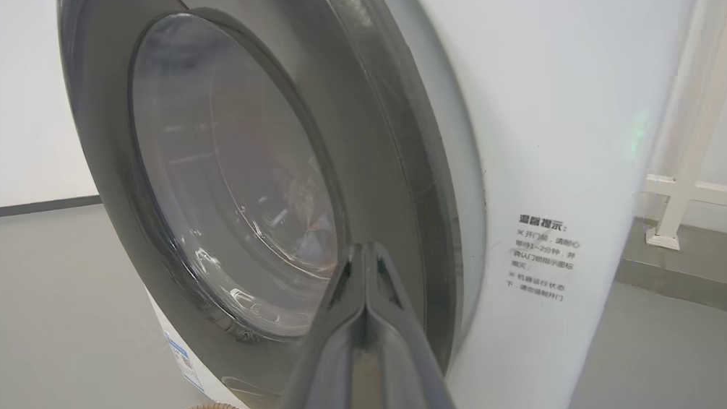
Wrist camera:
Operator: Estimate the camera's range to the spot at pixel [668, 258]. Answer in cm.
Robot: Roughly 80.9 centimeters from the viewpoint.
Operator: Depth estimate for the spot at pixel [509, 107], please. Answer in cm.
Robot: Its depth is about 15.5 centimeters.
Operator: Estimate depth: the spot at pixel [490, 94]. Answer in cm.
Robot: Roughly 15.8 centimeters.
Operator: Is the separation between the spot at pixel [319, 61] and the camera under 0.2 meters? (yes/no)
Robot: Yes.
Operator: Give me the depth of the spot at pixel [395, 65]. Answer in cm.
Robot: That's 13.0 centimeters.
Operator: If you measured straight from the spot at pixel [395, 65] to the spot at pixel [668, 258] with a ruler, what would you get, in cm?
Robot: It's about 97.4 centimeters.
